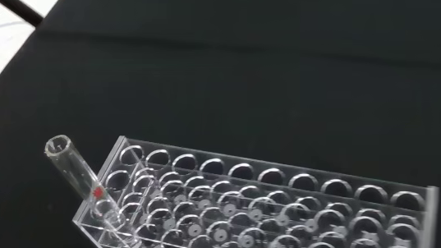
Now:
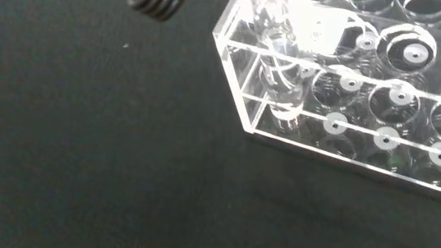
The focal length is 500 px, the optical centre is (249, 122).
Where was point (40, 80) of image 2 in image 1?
out of view
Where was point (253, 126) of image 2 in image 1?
out of view
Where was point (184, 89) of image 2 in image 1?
[80, 237]
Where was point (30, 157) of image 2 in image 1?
out of view
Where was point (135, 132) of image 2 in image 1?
out of view
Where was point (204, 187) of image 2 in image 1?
out of view
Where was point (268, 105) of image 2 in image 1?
[125, 244]
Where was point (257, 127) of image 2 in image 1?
out of view
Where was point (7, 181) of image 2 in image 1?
out of view
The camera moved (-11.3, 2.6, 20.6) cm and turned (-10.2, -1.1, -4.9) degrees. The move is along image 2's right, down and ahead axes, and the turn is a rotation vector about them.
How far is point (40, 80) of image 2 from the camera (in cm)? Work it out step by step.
In image 1: out of view, so can't triangulate
Estimated depth ≈ 27.6 cm
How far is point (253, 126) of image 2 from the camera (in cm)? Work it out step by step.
In image 1: out of view, so can't triangulate
Estimated depth ≈ 24.0 cm
